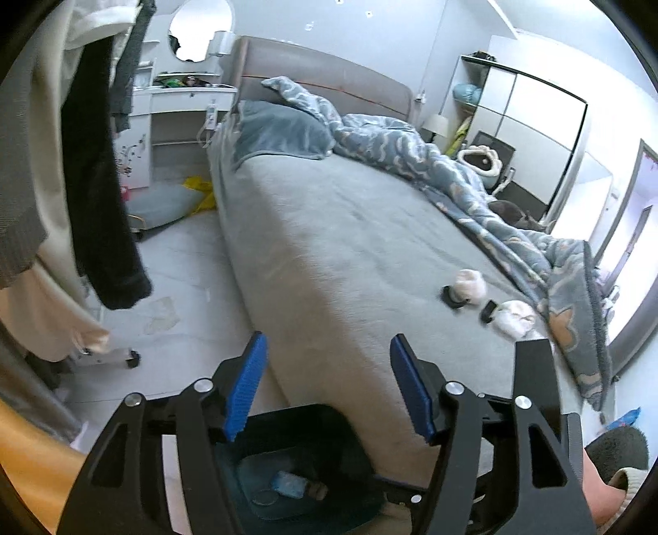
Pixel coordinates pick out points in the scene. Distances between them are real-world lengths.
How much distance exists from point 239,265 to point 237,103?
107.3cm

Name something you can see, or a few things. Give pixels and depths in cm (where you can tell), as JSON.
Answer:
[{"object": "clear wrapper", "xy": [161, 317]}, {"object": "rumpled blue quilt", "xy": [452, 173], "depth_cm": 78.0}, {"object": "white desk", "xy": [181, 107], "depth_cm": 97.9}, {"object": "wheeled rack", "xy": [133, 358], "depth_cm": 50.9}, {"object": "grey cushion", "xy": [165, 204], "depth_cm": 100.5}, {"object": "grey bed", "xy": [329, 231], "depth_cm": 48.5}]

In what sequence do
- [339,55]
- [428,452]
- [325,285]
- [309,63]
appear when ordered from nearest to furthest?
[428,452], [325,285], [309,63], [339,55]

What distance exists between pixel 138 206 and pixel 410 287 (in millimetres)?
1193

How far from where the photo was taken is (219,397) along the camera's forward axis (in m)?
0.071

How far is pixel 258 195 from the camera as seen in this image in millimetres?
650

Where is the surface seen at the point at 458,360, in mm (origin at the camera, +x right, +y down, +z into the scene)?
(176, 117, 291)

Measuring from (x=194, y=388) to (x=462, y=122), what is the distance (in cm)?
329.8

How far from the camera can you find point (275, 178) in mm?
659

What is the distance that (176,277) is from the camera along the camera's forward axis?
0.834 meters

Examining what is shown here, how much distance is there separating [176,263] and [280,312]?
651 millimetres

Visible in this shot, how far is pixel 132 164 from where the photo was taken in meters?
1.014

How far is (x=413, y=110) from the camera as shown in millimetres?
1858

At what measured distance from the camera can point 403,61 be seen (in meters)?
1.600

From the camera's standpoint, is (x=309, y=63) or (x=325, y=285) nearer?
(x=325, y=285)

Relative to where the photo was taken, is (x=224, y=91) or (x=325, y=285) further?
(x=224, y=91)

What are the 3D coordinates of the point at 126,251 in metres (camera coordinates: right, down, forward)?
(-0.347, -0.036, 0.336)

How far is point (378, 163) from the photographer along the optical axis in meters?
1.041
